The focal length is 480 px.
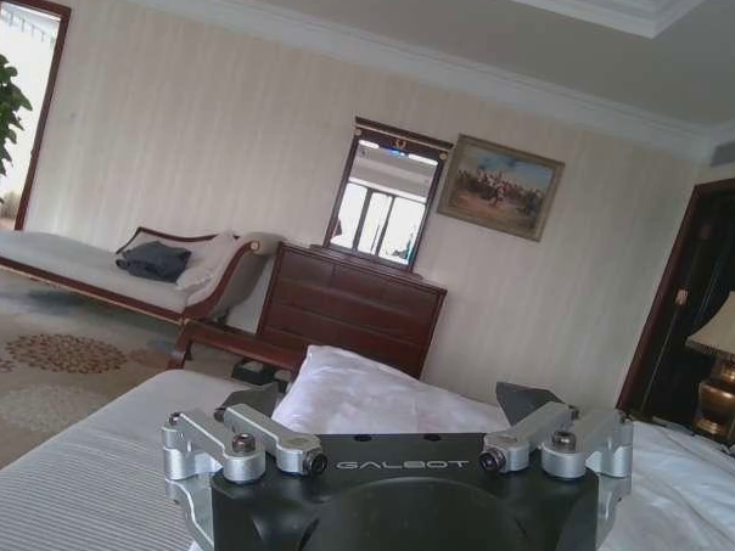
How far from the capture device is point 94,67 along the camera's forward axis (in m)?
3.598

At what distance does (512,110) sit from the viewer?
3.537m

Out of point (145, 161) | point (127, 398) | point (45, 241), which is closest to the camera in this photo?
point (127, 398)

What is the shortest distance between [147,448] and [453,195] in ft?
9.526

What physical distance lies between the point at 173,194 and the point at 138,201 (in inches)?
11.13

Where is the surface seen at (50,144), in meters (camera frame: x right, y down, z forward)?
(-2.431, -1.008, 3.643)

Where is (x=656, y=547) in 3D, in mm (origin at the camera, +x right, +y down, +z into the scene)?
(599, 566, 986)

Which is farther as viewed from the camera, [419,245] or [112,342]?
[419,245]

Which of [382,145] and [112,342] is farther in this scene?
[382,145]

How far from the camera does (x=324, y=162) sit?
11.825 feet

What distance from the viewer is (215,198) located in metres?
3.643

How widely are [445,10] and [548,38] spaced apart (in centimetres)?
62.3

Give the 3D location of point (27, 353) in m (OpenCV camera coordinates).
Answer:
(-1.729, 0.396, 2.397)

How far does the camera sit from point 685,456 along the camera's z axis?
1.506m

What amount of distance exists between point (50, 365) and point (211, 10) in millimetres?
2707

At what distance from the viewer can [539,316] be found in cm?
362.6

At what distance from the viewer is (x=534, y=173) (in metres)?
3.552

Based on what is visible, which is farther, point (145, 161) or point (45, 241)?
point (145, 161)

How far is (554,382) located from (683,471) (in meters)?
2.250

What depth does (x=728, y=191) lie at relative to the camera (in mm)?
3155

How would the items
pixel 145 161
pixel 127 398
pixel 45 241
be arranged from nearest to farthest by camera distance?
1. pixel 127 398
2. pixel 45 241
3. pixel 145 161

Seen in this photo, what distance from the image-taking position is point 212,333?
1.747 meters

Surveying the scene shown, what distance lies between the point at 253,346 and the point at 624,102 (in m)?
3.138
